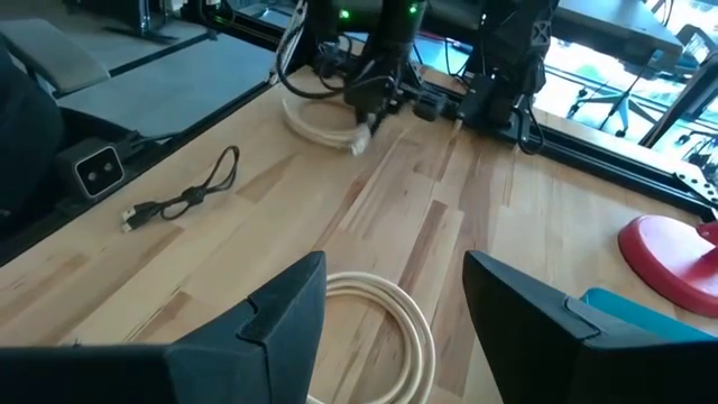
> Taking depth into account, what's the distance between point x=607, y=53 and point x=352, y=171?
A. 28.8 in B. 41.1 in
A
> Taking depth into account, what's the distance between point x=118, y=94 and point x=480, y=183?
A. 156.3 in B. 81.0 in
B
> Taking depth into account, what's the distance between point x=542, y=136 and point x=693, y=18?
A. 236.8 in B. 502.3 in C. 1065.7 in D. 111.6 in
D
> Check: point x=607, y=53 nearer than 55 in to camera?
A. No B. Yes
B
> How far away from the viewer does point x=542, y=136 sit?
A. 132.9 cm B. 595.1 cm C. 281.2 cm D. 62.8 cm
D
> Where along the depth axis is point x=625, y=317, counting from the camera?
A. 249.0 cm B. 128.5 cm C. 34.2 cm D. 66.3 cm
C
